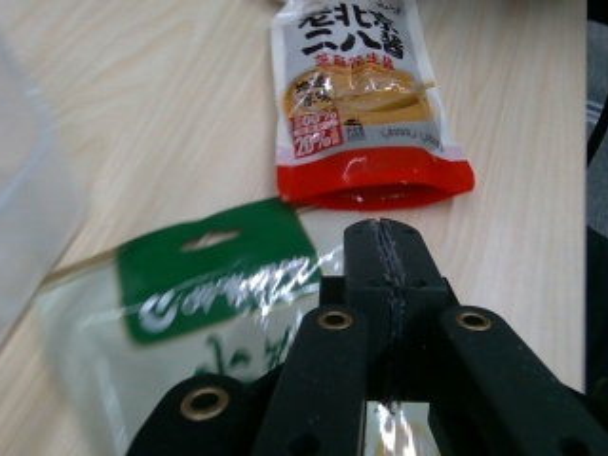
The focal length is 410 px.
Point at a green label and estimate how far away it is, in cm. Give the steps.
Location: (215, 268)
Edges: (123, 297), (308, 240)
Span in the image = sqrt((308 - 123)^2 + (297 - 240)^2) = 194 px
True span ≈ 7.2 cm
Depth = focal length * true span / span in the image = 410 * 7.2 / 194 = 15.2 cm
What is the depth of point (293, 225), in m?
0.177
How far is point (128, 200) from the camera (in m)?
0.179
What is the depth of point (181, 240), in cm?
16.7
